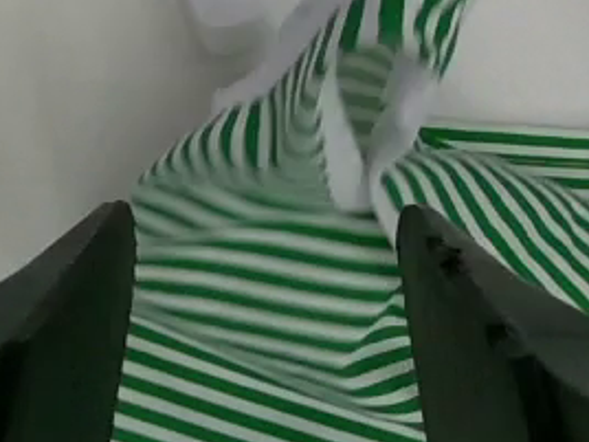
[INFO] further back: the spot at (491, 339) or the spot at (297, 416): The spot at (297, 416)
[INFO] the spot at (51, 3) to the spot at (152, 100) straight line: 2.4 inches
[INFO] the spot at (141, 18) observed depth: 14.8 inches
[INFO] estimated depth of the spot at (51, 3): 14.5 inches
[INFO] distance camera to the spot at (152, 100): 14.7 inches
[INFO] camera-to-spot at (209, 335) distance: 13.4 inches
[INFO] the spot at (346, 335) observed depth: 13.2 inches
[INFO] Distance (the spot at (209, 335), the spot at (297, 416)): 1.9 inches
